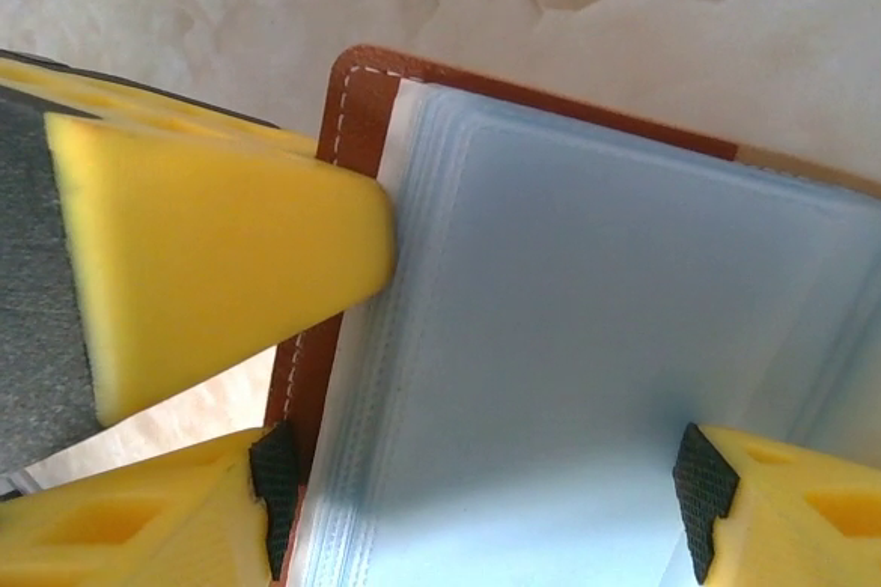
Which one, up or down in the camera frame, makes the tool point straight at the pale blue sheets at pixel (x=603, y=316)?
up
Estimate the sideways and vertical offset of the card holder at pixel (x=359, y=91) from the gripper's line of sight.
left 1.7 cm, up 5.5 cm
Left/right offset of the pale blue sheets at pixel (x=603, y=316) with respect to the end effector?
right 1.6 cm
What's the remaining forward stroke to the card holder at pixel (x=359, y=91)?
~1.1 cm
In this picture, how far from the camera is the pale blue sheets at pixel (x=603, y=316)?
~8.4 cm
